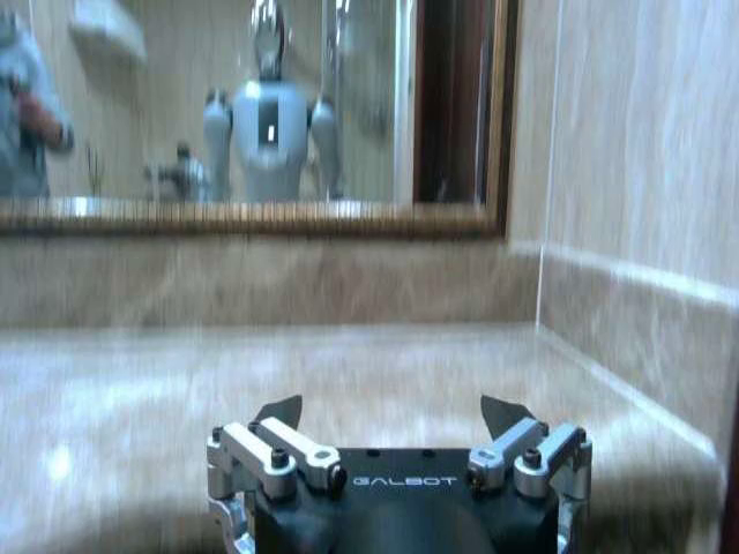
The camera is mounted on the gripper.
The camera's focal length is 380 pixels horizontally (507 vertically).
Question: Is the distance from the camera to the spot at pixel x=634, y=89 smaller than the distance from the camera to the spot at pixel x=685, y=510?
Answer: No

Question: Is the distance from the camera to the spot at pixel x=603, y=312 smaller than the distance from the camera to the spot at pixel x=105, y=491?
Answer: No

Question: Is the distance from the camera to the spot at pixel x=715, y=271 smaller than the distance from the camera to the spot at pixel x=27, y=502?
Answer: No

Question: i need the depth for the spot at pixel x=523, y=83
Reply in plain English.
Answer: Roughly 71.4 centimetres.

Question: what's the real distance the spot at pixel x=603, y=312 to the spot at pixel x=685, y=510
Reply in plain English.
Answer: My estimate is 23.2 centimetres.

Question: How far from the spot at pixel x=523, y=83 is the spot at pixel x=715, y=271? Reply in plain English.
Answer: Around 42.0 centimetres, point to point.

